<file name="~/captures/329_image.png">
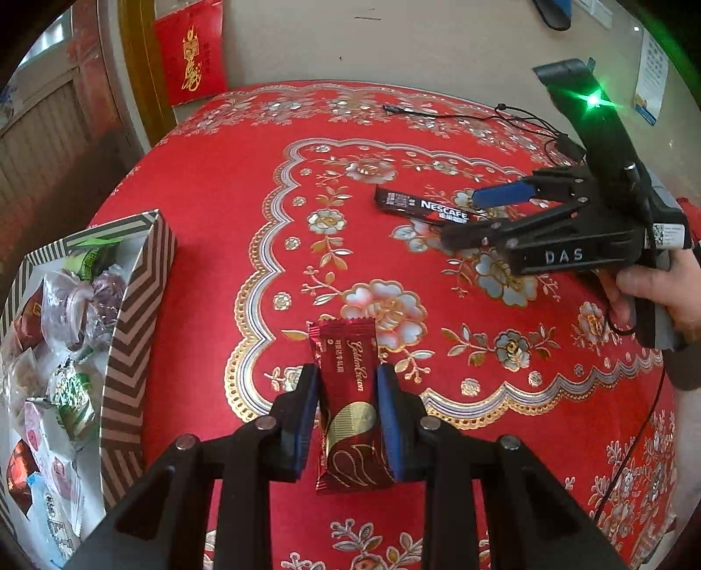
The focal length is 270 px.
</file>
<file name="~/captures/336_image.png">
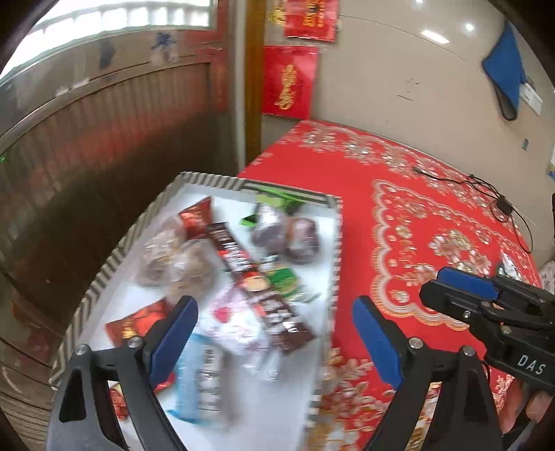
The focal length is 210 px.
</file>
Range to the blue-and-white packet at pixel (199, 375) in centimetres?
12.6
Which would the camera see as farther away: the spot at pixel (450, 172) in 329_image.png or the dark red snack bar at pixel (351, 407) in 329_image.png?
spot at pixel (450, 172) in 329_image.png
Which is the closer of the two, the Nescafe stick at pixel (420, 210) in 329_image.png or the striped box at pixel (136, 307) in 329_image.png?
striped box
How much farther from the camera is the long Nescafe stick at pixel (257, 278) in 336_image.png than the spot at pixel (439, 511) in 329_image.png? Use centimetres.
11.3
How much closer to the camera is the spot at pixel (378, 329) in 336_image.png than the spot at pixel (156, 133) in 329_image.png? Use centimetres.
33.4
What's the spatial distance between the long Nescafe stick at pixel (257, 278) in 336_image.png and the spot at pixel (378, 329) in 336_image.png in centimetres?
9.8
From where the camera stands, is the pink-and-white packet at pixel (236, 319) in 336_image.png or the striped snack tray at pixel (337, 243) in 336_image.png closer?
pink-and-white packet
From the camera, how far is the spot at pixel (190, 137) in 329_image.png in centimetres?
27.0
